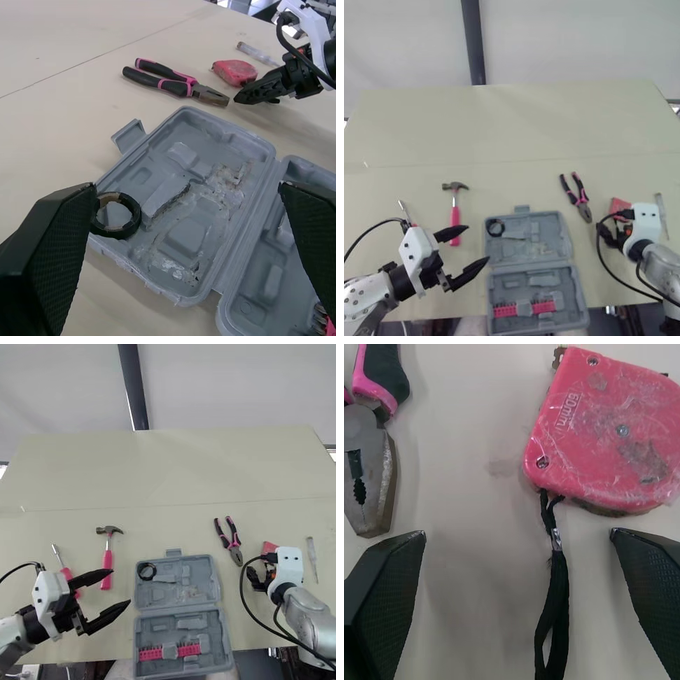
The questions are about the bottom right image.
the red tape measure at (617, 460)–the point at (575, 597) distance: 5.1 cm
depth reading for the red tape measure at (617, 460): 10.0 cm
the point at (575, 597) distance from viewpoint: 9.9 cm
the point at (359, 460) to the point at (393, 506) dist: 2.2 cm
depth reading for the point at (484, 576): 9.9 cm
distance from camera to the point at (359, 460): 10.1 cm
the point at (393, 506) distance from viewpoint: 10.6 cm
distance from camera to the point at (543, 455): 9.9 cm
